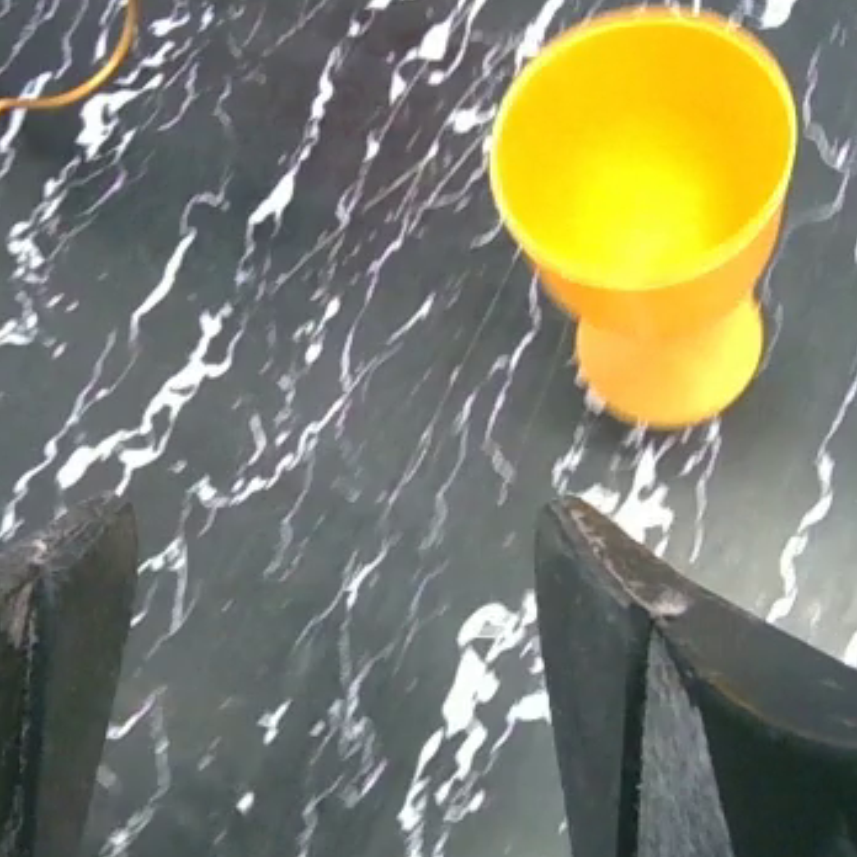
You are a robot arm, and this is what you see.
Input: To make the centring error on the yellow goblet worse, should the camera be rotated right or left?
Output: Left
Input: In photo terms, if a rope tied to the yellow goblet is pulled leftwards, does the yellow goblet move toward the centre or away from the centre?
Output: Toward the centre
